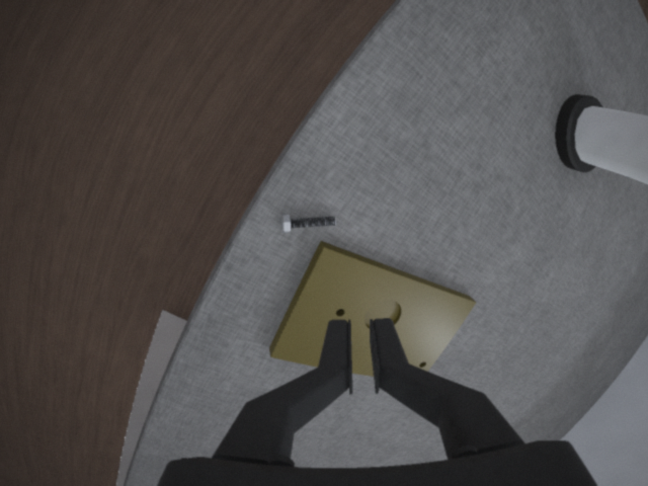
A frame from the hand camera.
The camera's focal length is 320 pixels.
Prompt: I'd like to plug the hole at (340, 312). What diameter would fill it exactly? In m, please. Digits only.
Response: 0.008

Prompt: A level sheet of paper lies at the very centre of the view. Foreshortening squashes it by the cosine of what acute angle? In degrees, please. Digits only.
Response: 26

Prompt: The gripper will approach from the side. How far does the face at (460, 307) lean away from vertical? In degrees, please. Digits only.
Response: 90

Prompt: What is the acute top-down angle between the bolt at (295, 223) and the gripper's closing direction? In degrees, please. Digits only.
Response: 4

